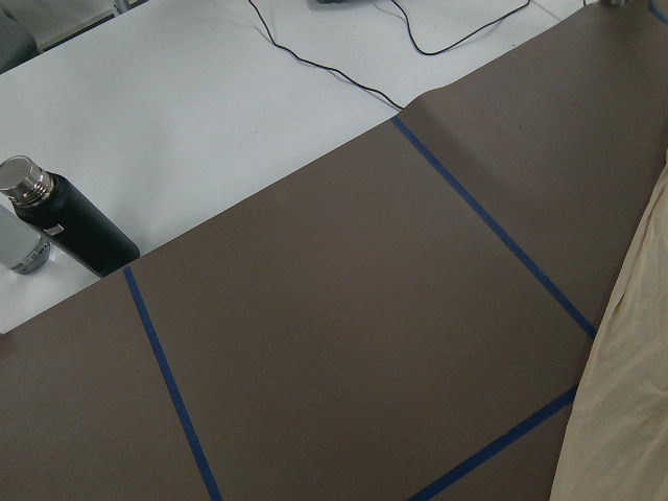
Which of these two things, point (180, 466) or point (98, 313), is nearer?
point (180, 466)

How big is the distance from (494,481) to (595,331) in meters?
0.181

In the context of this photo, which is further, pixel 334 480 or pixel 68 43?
pixel 68 43

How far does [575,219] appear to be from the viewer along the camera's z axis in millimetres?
549

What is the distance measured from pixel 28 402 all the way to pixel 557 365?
0.568 metres

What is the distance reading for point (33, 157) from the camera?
2.860 feet

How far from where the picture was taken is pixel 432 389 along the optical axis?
48.6 centimetres

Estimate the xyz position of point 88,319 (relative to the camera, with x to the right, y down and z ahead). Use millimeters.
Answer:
(-294, 79, 579)

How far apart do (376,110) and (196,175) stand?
0.316 m

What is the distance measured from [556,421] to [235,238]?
15.93 inches

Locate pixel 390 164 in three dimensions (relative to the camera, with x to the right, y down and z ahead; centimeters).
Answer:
(7.2, -11.4, 62.3)

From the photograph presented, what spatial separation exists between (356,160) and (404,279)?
7.14 inches

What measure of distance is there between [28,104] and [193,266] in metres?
0.628

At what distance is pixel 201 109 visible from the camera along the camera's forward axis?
86.8 cm

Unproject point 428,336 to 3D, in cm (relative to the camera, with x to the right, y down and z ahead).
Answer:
(9.9, 8.8, 51.1)

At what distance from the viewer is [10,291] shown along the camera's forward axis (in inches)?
28.98

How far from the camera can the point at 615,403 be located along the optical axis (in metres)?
0.453

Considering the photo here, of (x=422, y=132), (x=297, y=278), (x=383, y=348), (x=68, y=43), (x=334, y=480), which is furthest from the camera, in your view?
(x=68, y=43)

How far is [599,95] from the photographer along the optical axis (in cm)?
62.6

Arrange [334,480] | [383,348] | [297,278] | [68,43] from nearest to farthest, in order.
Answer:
1. [334,480]
2. [383,348]
3. [297,278]
4. [68,43]

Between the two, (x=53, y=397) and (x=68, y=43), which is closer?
(x=53, y=397)

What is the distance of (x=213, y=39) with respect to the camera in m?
0.956

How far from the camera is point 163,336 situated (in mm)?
556
